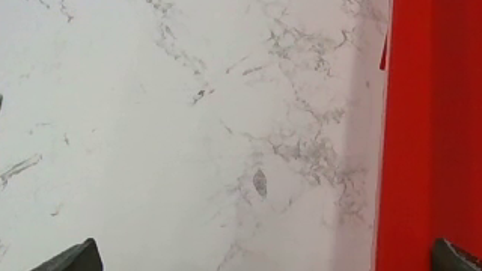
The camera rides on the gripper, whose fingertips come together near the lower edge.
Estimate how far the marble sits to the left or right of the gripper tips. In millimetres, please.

left by 94

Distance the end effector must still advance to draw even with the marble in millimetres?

170

